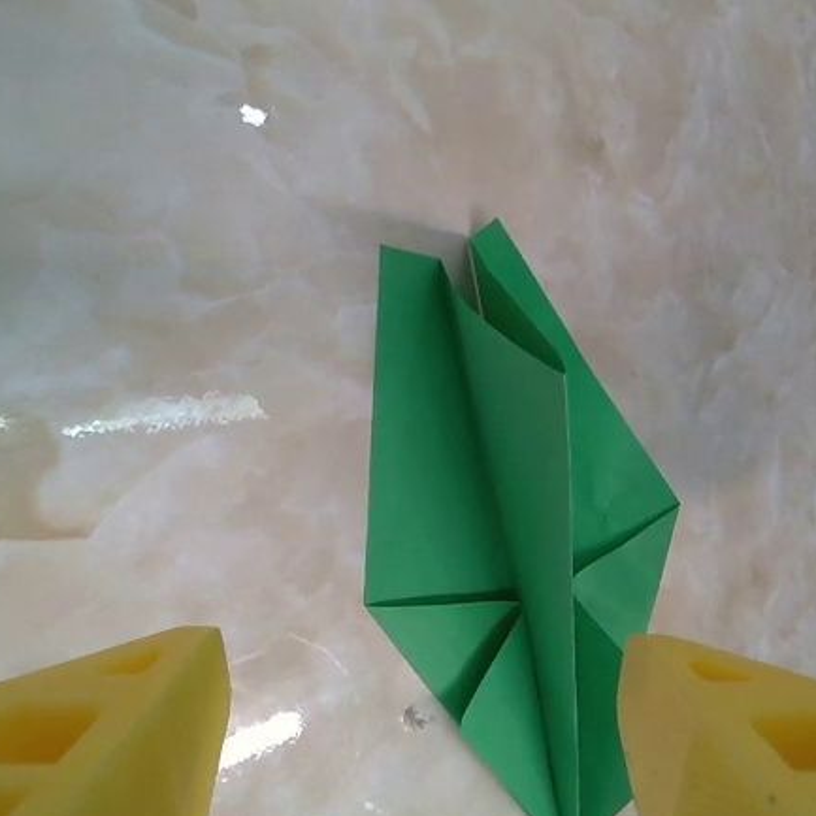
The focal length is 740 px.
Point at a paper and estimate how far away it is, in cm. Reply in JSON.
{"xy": [521, 511], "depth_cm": 20.7}
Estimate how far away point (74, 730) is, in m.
0.072
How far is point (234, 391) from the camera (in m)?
0.165
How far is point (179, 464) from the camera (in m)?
0.157
